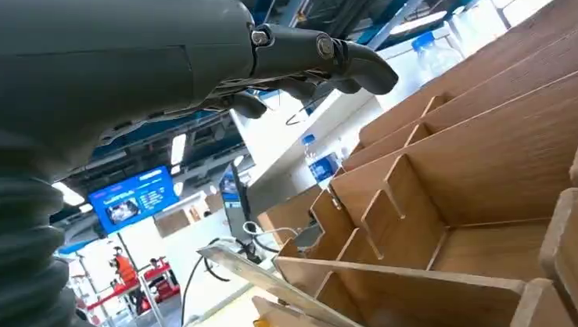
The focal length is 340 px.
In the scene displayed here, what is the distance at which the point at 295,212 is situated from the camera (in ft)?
3.745

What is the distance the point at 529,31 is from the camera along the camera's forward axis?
0.509 ft

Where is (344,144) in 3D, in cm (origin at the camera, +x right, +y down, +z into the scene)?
(16.4, -5.6, 98.1)

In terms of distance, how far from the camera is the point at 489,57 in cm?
17.6

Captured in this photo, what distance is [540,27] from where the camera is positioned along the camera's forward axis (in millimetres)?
150

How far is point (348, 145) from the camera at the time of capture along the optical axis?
37.76 inches

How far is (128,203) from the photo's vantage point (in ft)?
19.174

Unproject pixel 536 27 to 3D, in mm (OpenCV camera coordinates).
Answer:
(116, -64, 152)

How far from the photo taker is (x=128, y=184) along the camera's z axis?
19.284 feet

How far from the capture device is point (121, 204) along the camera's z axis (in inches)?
229.01

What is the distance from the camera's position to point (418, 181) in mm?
199

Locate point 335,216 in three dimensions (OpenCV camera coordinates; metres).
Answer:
(0.041, 0.046, 0.291)
